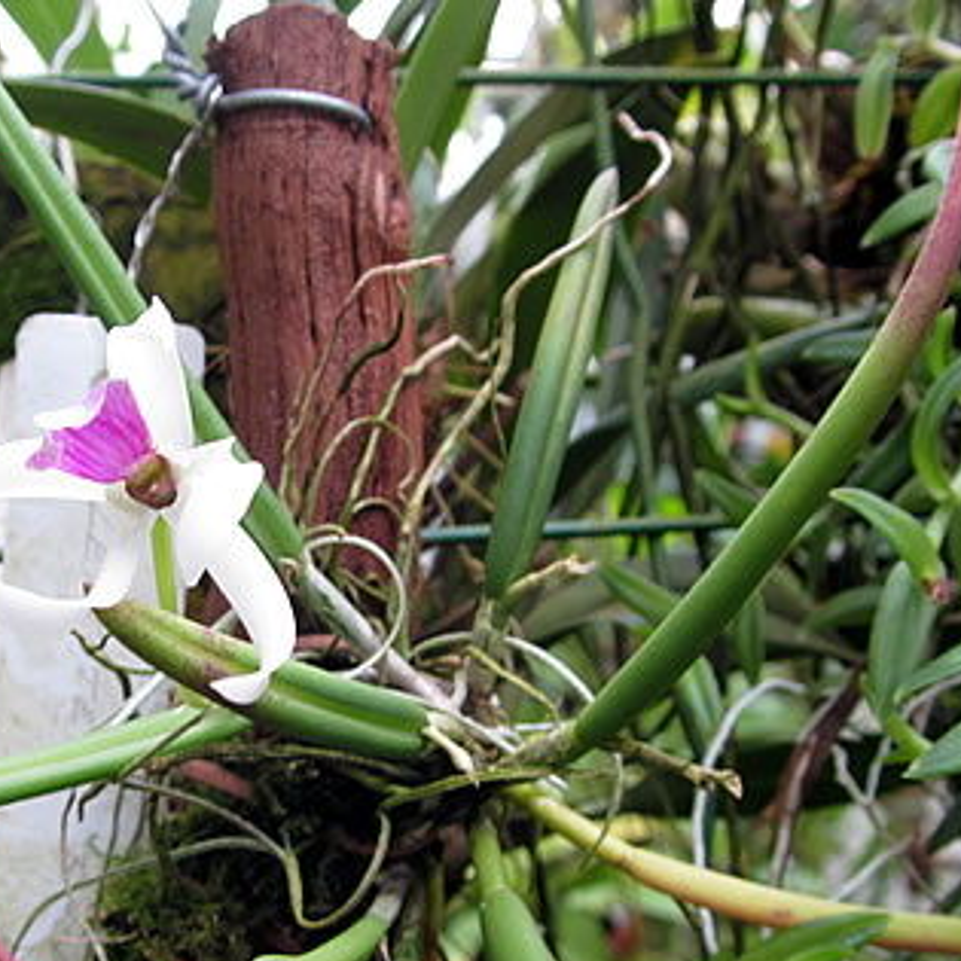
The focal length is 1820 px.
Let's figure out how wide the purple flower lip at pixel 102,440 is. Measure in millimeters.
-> 15 mm.
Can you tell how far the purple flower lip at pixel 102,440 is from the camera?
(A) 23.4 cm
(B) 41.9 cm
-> (A)
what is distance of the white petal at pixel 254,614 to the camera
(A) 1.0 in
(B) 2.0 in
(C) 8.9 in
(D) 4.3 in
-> (C)
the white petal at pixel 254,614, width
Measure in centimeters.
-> 0.6 cm.
